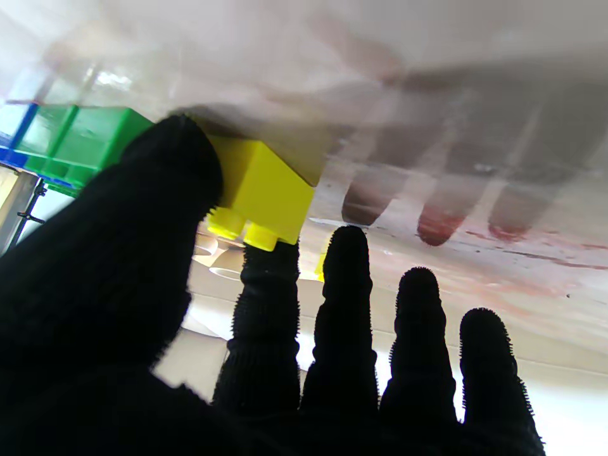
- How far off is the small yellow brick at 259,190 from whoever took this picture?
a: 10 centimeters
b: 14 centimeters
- a: 10 centimeters
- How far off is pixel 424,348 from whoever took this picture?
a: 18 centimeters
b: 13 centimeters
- b: 13 centimeters
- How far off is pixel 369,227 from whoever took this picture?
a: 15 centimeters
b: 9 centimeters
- a: 15 centimeters
